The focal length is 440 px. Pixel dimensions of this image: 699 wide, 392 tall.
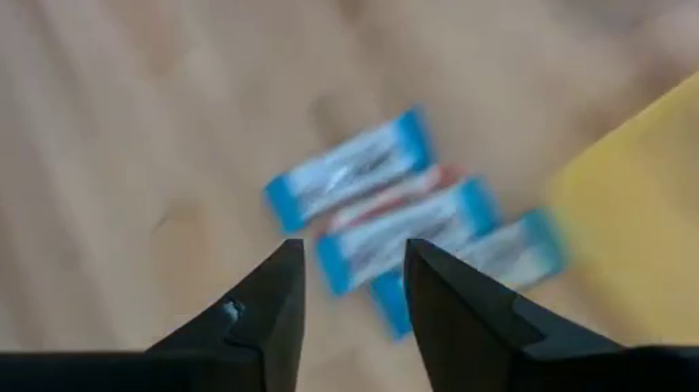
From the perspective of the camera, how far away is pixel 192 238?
0.892ft

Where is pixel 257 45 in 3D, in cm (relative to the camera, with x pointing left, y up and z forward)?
(6.0, 9.8, 28.3)

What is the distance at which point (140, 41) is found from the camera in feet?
0.987

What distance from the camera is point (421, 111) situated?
0.844ft

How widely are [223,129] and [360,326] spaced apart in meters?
0.147

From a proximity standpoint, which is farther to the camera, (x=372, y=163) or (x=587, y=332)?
(x=372, y=163)

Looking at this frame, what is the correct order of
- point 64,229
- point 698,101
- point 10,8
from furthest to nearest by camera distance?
point 10,8 > point 64,229 > point 698,101

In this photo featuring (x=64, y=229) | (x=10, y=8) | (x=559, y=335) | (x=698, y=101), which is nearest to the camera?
(x=559, y=335)

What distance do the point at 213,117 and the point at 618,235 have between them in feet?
0.786

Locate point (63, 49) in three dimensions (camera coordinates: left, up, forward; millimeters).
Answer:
(213, 109, 313)

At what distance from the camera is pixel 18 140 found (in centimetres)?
30.8

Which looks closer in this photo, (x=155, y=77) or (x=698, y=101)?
(x=698, y=101)

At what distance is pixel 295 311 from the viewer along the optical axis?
79 millimetres

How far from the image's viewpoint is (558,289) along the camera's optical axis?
23.2cm

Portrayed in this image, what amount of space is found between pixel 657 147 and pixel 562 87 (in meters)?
0.055

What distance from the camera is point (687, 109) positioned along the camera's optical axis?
0.232 meters

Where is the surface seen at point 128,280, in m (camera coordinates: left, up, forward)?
(0.142, -0.054, 0.276)

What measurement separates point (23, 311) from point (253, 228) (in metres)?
0.174

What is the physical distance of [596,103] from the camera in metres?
0.241

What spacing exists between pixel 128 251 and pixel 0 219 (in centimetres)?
11.1

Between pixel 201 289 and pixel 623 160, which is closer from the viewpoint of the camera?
pixel 623 160

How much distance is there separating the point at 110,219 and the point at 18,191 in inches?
3.26

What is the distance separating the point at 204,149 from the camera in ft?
0.916
